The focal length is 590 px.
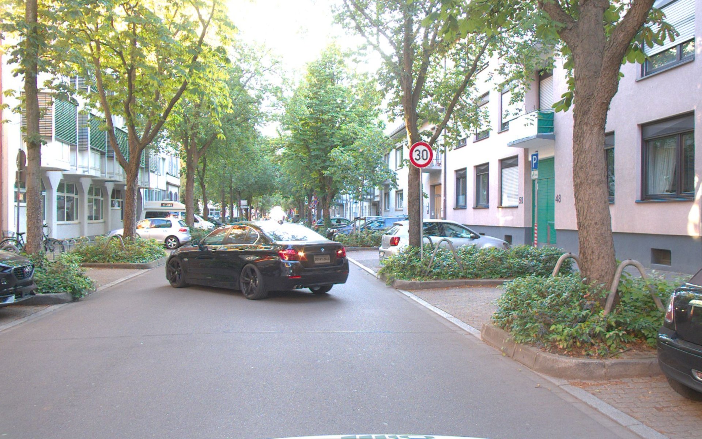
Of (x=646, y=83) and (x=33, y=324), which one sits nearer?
(x=33, y=324)

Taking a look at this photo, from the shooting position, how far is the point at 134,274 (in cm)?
1647

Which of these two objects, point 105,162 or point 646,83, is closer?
point 646,83

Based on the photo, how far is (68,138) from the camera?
2645 centimetres

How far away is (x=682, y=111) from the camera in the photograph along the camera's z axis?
45.0ft

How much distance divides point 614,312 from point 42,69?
11.0 m

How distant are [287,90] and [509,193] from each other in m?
13.8

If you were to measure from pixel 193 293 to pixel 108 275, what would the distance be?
15.9 feet

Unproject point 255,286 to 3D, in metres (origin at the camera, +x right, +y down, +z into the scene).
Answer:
(-1.87, 1.24, 10.90)

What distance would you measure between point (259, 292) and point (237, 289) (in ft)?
4.20

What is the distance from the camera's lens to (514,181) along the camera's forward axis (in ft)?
78.3

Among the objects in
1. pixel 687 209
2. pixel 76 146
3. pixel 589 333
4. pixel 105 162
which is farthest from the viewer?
pixel 105 162

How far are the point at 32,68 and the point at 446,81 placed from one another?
1037 centimetres

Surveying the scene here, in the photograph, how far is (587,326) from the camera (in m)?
6.17

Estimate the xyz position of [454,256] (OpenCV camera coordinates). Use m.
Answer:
(2.37, 0.94, 14.34)

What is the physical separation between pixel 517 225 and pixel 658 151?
26.5 feet

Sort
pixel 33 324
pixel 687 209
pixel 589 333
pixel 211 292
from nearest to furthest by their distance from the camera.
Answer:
pixel 589 333, pixel 33 324, pixel 211 292, pixel 687 209

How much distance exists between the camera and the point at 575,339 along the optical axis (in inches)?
240

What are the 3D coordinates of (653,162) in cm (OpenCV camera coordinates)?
(780, -133, 1551)

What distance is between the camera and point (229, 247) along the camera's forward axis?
11755 mm

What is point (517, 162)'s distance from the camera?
23.0 metres

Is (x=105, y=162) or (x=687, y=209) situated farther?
(x=105, y=162)

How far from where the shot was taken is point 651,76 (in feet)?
48.5
